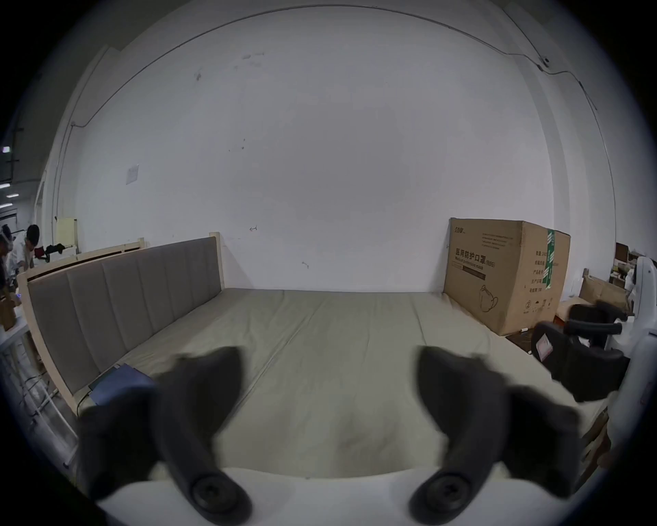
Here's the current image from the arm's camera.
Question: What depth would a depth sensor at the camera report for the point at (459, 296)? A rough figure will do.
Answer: 97 cm

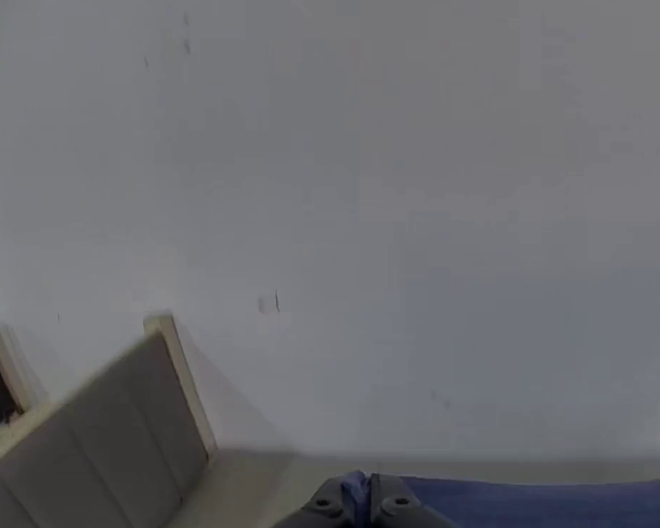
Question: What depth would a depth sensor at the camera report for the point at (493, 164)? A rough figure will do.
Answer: 60 cm

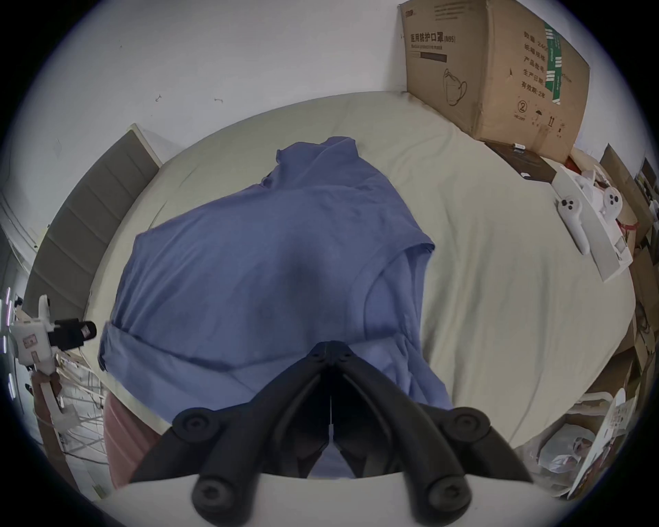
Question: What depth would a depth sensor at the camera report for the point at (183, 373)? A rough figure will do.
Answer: 17 cm

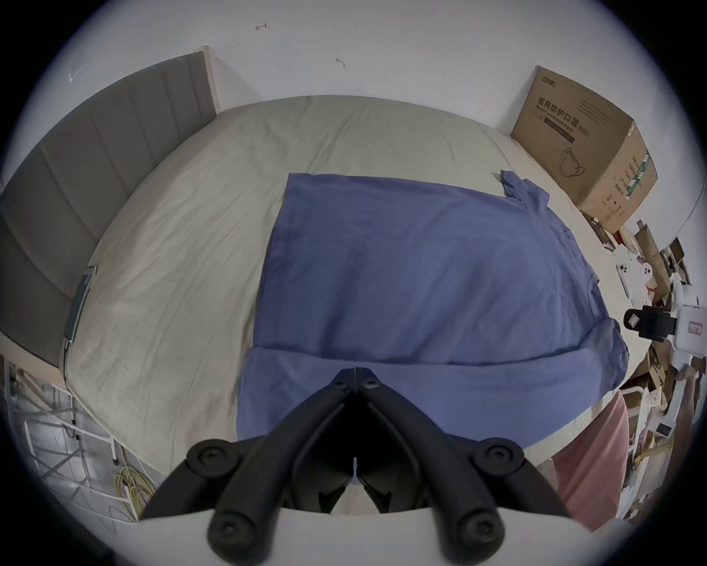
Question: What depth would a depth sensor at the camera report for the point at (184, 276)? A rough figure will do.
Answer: 21 cm

